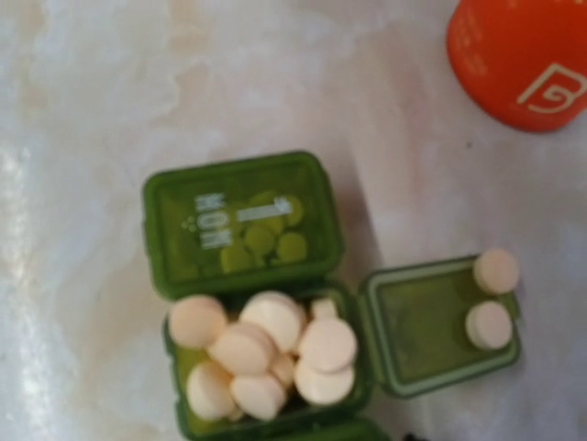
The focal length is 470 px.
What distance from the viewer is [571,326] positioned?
0.121 metres

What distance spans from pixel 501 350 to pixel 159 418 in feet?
0.278

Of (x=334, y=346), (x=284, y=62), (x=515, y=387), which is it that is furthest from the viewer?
(x=284, y=62)

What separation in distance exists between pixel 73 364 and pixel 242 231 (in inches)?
2.30

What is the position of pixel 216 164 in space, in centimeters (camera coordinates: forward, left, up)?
(10.1, 1.6, 1.2)

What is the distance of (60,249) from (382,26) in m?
0.118

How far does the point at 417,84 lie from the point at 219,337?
3.79 inches

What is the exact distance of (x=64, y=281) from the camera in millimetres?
116

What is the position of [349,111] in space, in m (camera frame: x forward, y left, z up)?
(0.134, -0.018, 0.032)

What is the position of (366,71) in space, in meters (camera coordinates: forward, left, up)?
(0.138, -0.024, 0.046)

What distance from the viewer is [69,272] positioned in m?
0.116

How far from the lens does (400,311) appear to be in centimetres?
10.2

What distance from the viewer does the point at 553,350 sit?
11.9 centimetres

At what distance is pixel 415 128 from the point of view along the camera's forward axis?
0.439 feet

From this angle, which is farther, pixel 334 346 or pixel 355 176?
pixel 355 176

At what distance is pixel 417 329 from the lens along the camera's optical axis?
102 millimetres

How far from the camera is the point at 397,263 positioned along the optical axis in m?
0.123

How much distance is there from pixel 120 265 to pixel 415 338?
0.248 ft

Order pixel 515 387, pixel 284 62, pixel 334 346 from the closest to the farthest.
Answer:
pixel 334 346
pixel 515 387
pixel 284 62

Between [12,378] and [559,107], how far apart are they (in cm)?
16.6

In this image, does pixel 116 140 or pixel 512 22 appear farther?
pixel 116 140

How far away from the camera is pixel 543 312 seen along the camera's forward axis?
4.80 inches

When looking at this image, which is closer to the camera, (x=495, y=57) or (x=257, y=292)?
(x=257, y=292)
